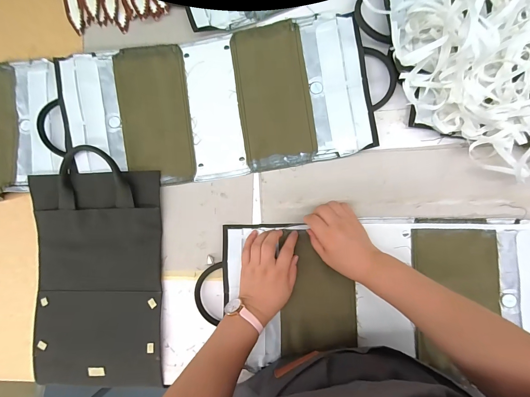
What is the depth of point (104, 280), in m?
0.460
